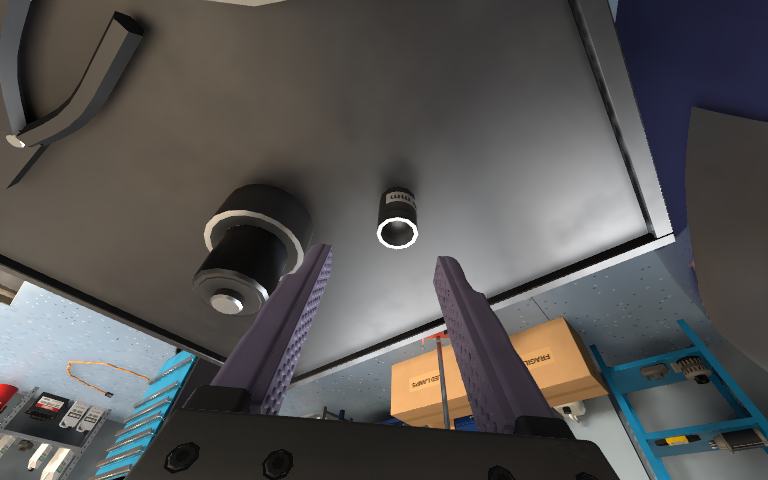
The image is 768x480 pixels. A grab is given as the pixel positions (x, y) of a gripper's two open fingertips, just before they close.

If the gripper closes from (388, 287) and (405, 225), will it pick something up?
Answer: No

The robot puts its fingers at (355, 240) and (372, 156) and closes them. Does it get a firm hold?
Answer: No

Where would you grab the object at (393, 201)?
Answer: [[364, 208], [431, 208]]

